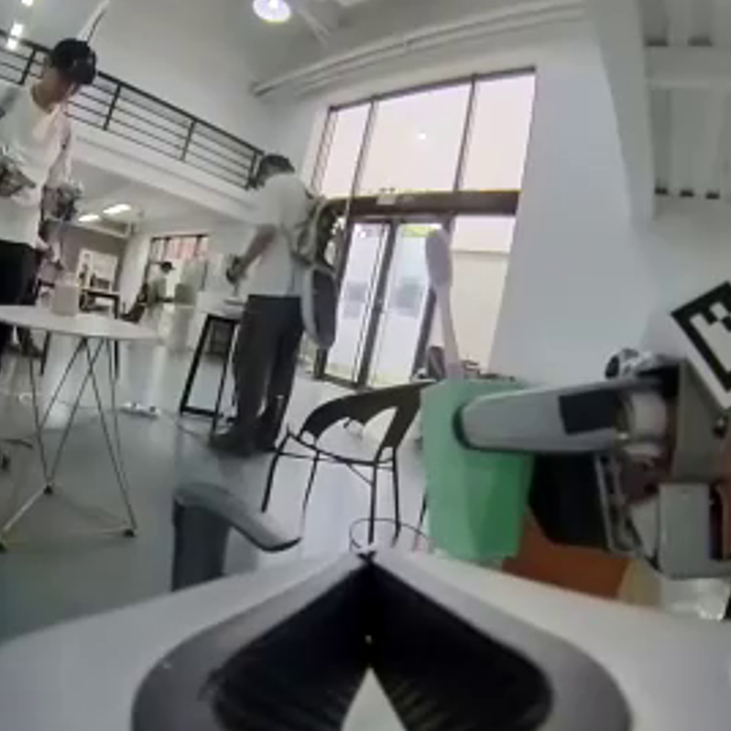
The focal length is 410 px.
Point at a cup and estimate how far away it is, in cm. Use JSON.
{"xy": [473, 470], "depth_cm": 20.4}
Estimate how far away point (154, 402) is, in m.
2.696
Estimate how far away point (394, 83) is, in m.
4.901
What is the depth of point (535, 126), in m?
3.667
